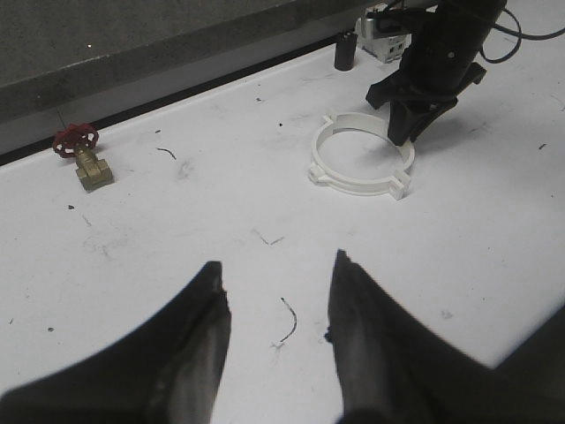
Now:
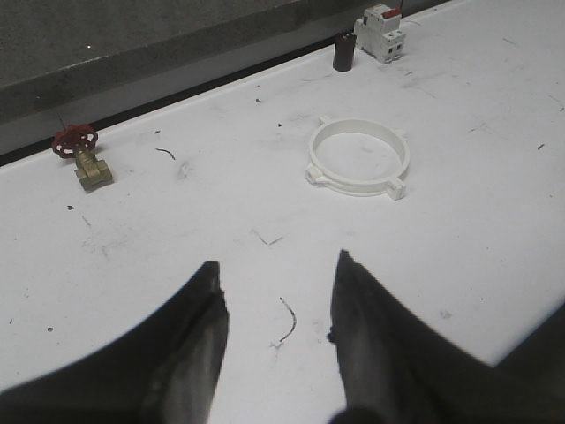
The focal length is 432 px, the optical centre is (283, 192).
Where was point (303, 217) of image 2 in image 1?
[304, 217]
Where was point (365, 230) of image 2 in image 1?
[367, 229]
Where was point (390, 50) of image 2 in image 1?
[391, 50]
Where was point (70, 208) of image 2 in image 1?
[70, 207]
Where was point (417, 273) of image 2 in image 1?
[418, 273]
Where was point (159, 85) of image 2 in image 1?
[159, 84]
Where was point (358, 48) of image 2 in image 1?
[359, 47]
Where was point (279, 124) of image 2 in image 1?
[280, 124]
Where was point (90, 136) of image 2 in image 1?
[91, 135]
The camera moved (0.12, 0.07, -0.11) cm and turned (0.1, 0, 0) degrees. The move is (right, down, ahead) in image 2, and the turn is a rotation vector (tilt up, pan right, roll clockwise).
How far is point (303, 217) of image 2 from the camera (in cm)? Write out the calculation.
Same point in image 1: (304, 217)
Lens distortion: small
Corrected for the turn = (304, 217) rotated by (-0.1, 0, 0) degrees = (304, 218)
Shift in x = 304 - 303 = 1 px, too small to triangulate
Estimated depth ≈ 46.9 cm
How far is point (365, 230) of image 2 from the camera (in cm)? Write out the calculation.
Same point in image 1: (367, 229)
Lens distortion: small
Corrected for the turn = (367, 229) rotated by (-0.1, 0, 0) degrees = (367, 230)
Shift in x = 367 - 365 = 2 px, too small to triangulate
Estimated depth ≈ 45.8 cm
